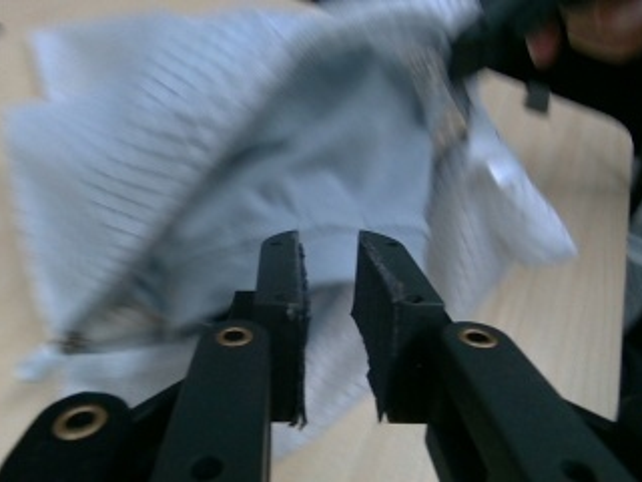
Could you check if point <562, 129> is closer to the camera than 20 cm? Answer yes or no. No.
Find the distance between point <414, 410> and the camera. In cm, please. 8.1 cm.
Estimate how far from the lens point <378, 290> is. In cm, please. 8.8 cm.
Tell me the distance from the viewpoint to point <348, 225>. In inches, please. 6.4 in.
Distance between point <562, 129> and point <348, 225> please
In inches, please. 11.9 in.
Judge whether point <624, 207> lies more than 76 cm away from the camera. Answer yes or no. No.
